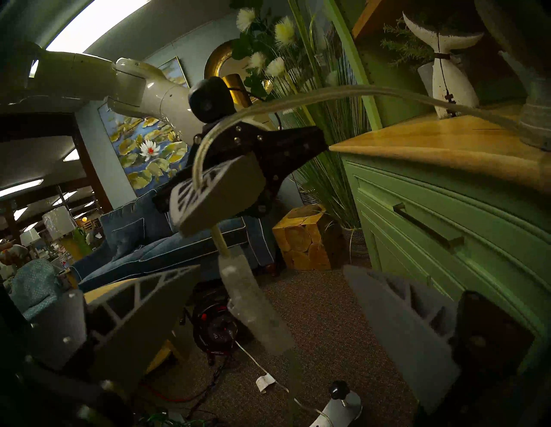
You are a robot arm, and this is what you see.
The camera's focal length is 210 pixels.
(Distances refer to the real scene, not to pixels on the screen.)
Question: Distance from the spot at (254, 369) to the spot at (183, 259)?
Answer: 94.0 centimeters.

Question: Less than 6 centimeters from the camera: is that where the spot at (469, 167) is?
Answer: No.

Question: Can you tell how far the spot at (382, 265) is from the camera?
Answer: 66.9 centimeters.

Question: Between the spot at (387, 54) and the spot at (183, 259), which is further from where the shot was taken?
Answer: The spot at (183, 259).

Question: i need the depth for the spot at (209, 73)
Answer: 200.7 centimeters.

